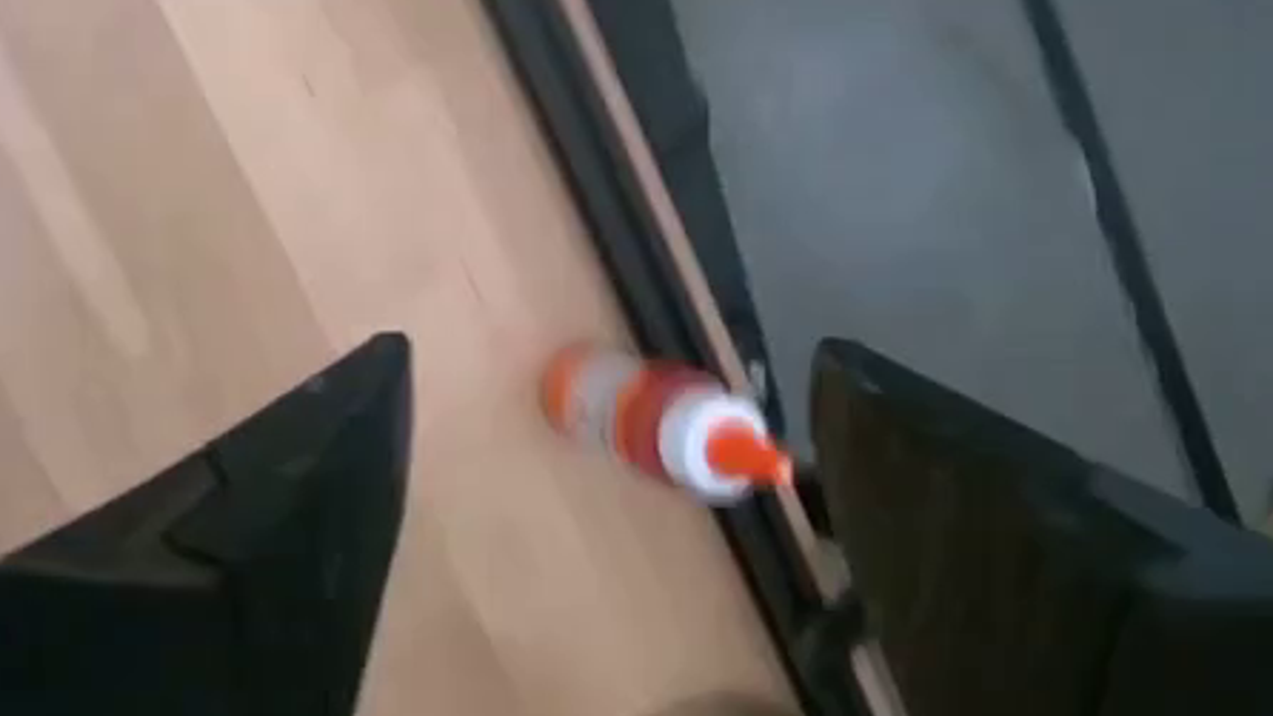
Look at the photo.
A grasp on the bottle located at (643, 406) requires a jaw opening of about 1.3 inches.
